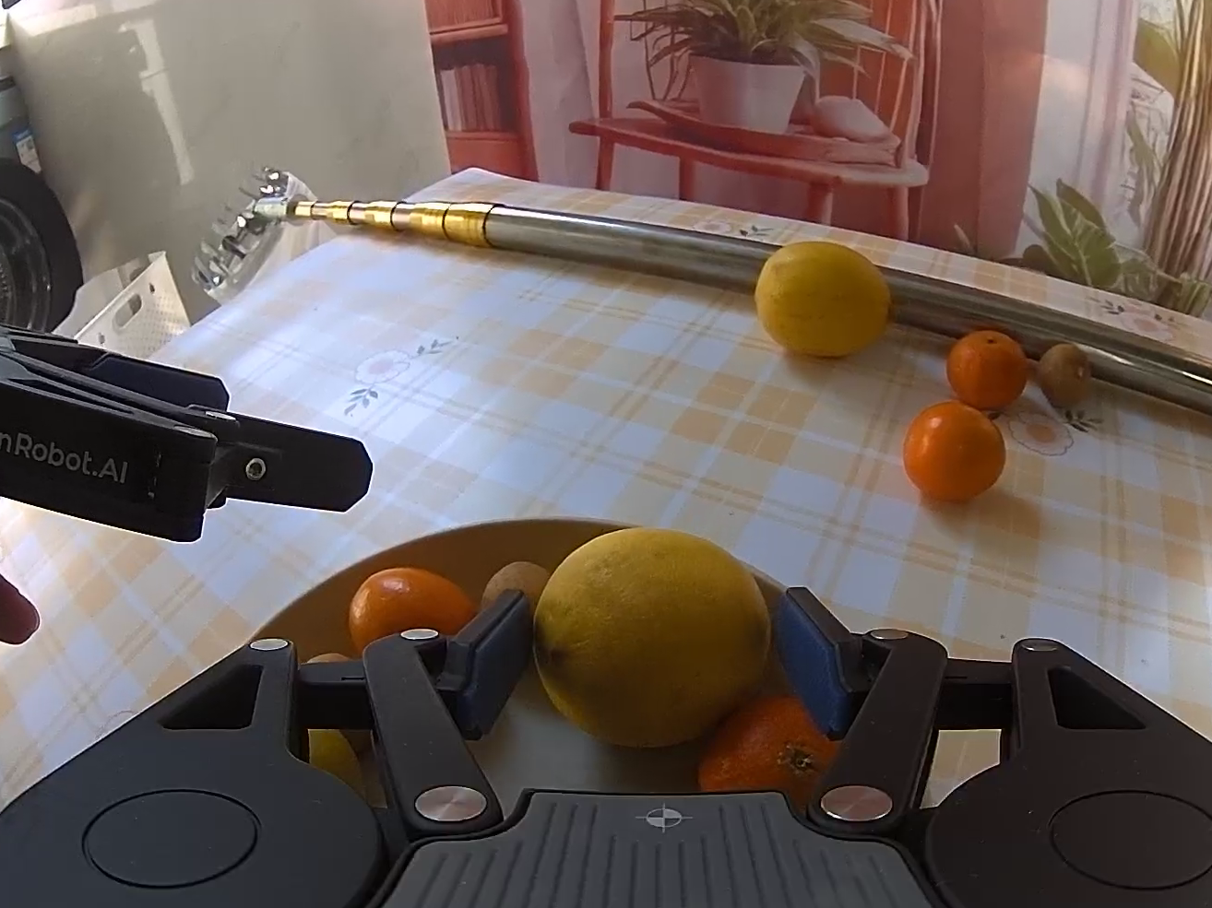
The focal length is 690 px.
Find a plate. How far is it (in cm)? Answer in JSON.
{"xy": [530, 750], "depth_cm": 17.4}
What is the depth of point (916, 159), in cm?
67.0
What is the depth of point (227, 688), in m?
0.071
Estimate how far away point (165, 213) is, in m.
1.097
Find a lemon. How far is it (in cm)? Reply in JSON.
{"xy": [648, 626], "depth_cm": 12.4}
